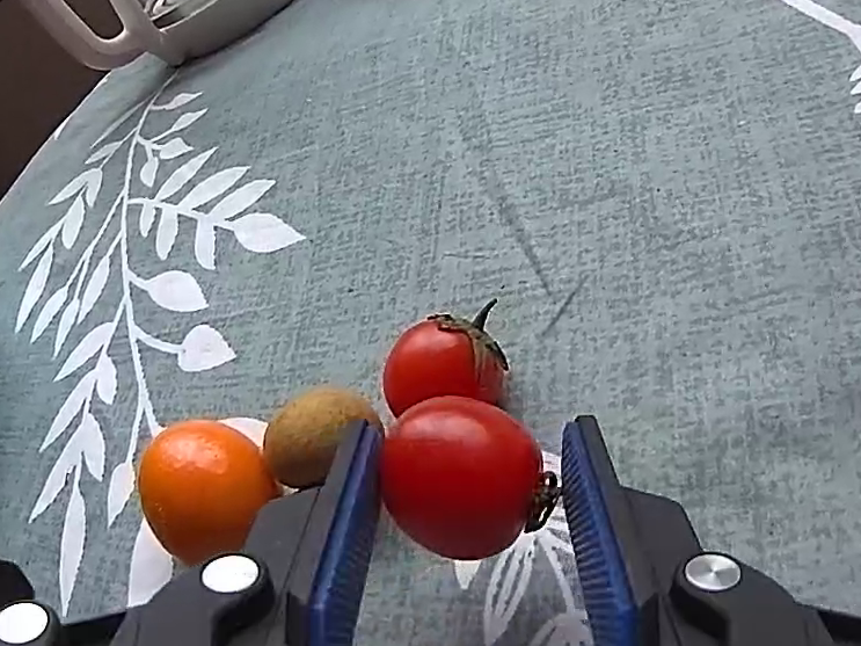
(1) To reach the red tomato @ x=461, y=472, which way would the large round orange @ x=203, y=477 need to slide across the image, right or left? Format: JSON
Solution: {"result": "right"}
(2) In terms of width, is the red tomato @ x=461, y=472 larger than 41 millimetres? Format: JSON
Solution: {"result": false}
